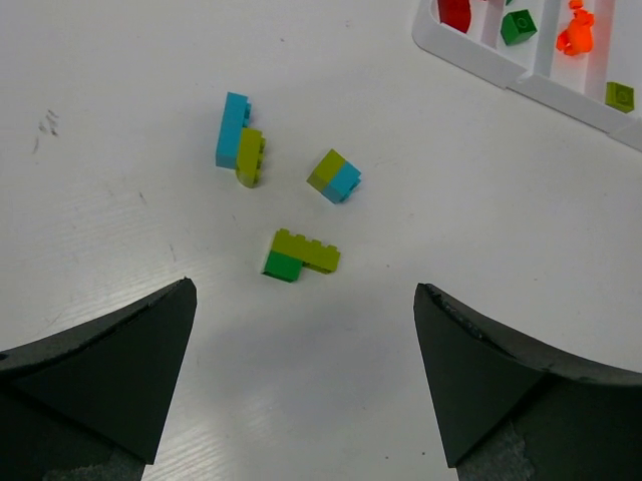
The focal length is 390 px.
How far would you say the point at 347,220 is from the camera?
0.406 meters

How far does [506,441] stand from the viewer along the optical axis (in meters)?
0.078

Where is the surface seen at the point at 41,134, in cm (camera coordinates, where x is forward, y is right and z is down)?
(35.0, -25.1, -9.8)

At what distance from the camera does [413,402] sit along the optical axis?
0.391m

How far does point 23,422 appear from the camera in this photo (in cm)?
6.5

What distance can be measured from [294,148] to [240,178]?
0.068 meters

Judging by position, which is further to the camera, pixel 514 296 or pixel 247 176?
pixel 514 296

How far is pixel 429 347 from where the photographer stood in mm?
133

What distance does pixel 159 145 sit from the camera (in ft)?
1.226

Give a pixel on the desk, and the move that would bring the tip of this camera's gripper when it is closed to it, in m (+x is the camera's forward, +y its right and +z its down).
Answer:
(120,180), offset (0.211, -0.178, -0.075)

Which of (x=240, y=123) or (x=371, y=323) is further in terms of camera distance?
(x=371, y=323)

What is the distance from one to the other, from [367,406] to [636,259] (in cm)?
39.7

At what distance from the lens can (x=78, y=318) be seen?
0.333m

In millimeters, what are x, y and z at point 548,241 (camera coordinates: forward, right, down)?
(463, 271, -2)

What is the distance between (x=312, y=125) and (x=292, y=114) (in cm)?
2.4

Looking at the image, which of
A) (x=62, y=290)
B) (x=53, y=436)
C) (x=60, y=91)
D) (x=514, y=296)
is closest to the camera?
(x=53, y=436)

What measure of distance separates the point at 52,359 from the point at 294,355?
30.9 cm

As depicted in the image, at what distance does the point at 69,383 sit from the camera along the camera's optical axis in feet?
0.251
